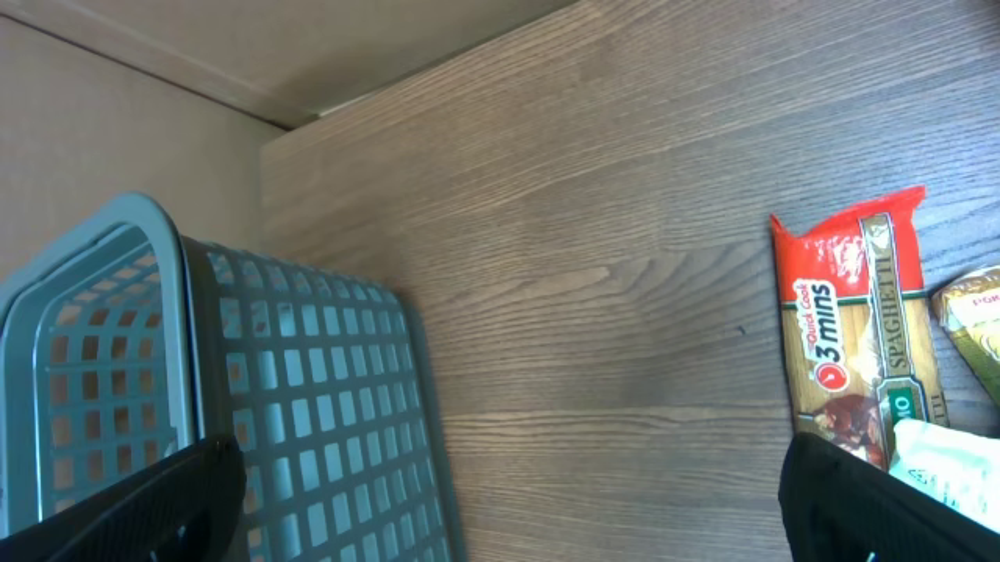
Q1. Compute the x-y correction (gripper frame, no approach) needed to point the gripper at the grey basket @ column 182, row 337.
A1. You'd move 18 centimetres left and 8 centimetres down.

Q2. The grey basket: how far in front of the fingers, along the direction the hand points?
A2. Approximately 17 centimetres.

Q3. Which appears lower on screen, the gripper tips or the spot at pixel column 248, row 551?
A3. In the image, the spot at pixel column 248, row 551 appears lower than the gripper tips.

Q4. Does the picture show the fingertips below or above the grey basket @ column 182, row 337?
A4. In the picture, the fingertips are below the grey basket @ column 182, row 337.

